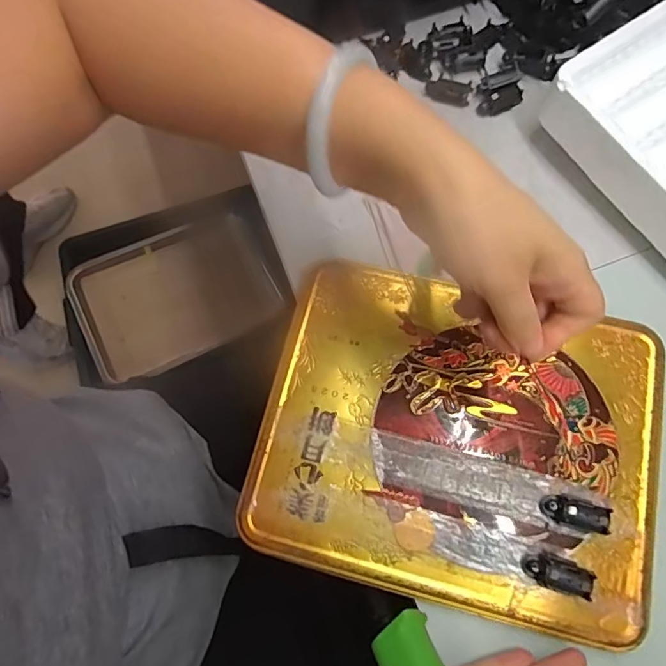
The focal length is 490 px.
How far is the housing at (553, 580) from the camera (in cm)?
27.1
